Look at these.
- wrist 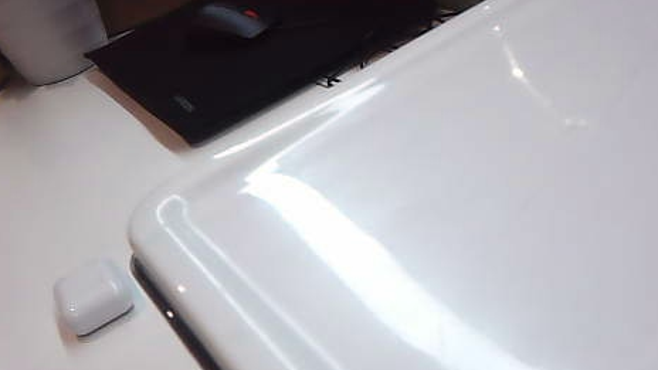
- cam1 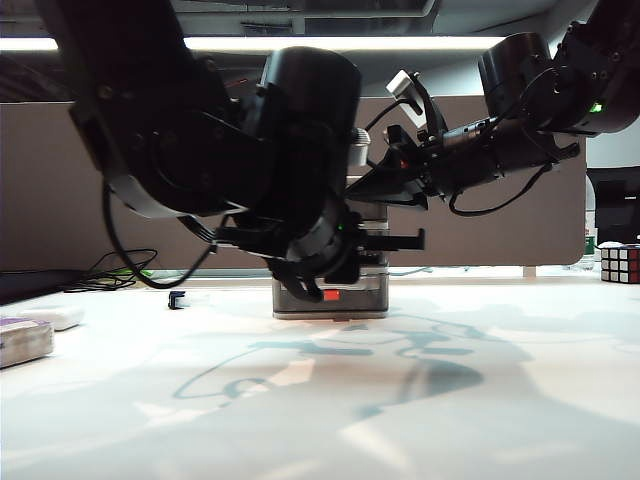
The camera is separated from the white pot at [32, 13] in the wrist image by seventy-seven centimetres.
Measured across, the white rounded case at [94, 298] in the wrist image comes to four centimetres.
